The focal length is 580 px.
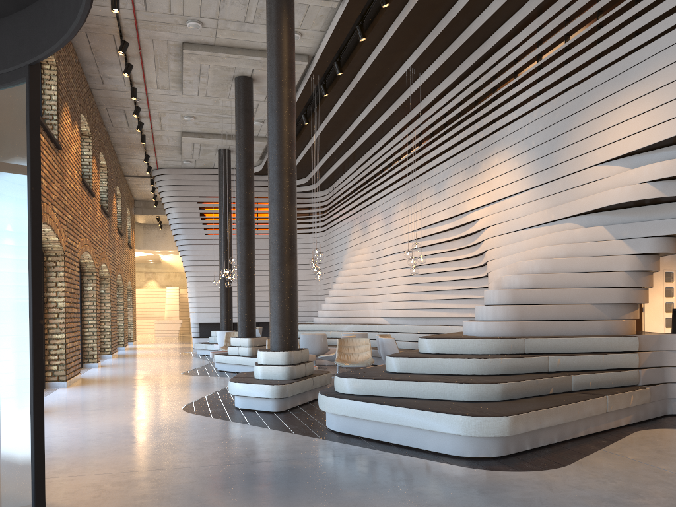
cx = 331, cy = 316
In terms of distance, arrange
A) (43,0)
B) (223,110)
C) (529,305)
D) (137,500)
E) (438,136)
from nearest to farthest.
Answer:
(43,0), (137,500), (529,305), (438,136), (223,110)

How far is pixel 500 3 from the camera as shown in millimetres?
8054

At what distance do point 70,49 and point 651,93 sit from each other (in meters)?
9.45

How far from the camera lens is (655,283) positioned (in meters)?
8.48

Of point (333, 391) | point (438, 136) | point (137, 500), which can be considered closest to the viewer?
point (137, 500)

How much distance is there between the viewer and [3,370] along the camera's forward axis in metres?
3.07

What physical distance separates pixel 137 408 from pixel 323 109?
8.90 m

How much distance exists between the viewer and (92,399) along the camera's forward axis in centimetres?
821

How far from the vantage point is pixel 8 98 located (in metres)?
3.04

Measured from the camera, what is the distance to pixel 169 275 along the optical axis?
39.7m

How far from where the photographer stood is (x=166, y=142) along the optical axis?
16697 mm

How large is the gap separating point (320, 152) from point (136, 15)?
24.9 ft

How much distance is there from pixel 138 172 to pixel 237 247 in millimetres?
10292

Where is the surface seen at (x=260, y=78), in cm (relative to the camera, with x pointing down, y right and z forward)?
(-487, -145, 1193)

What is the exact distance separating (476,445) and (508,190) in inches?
199

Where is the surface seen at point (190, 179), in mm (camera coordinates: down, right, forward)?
(-4639, -4781, 19767)

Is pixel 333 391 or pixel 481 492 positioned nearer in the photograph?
pixel 481 492

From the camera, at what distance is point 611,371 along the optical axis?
20.0ft

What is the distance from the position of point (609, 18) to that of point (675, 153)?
1.88m

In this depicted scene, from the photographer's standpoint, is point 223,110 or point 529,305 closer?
point 529,305

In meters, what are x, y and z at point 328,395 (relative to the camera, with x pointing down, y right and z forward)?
(0.79, -0.03, 5.81)

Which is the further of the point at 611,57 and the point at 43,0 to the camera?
the point at 611,57

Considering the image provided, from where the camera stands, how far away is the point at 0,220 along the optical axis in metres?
3.07
